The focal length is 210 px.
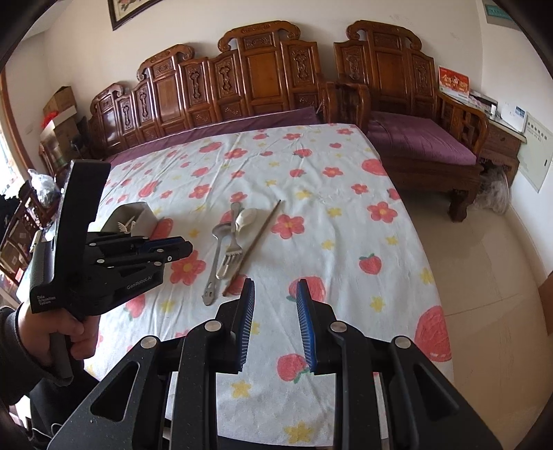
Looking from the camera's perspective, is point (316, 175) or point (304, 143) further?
point (304, 143)

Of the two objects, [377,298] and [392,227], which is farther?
[392,227]

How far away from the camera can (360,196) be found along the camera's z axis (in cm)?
38.1

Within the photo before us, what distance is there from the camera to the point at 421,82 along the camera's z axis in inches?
33.72

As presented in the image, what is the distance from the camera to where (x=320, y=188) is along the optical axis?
411 millimetres

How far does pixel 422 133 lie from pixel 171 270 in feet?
3.65

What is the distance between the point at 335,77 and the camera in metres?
1.01

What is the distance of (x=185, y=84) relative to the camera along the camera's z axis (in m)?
1.10

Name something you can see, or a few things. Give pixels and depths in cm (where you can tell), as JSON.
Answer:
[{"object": "metal fork", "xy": [233, 254], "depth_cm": 31.6}, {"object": "tiled floor", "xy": [484, 277]}, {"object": "brown chopstick", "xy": [254, 243], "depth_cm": 33.8}, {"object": "grey tray", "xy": [138, 215]}, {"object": "white ceramic spoon", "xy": [247, 217], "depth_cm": 36.0}, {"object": "metal spoon", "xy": [221, 230], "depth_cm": 36.9}]

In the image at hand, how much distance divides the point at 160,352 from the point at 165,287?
0.28m

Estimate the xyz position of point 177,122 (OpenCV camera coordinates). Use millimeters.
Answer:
(-703, -799, 1259)

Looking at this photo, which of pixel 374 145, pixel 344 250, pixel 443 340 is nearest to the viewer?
pixel 443 340

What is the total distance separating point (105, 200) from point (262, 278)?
26.15 inches

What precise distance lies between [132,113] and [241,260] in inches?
68.55

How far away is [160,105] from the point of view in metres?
1.19

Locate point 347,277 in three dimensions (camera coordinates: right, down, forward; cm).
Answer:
(9.8, 5.9, 27.5)

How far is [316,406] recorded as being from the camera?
0.17 m

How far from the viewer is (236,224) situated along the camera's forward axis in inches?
13.95
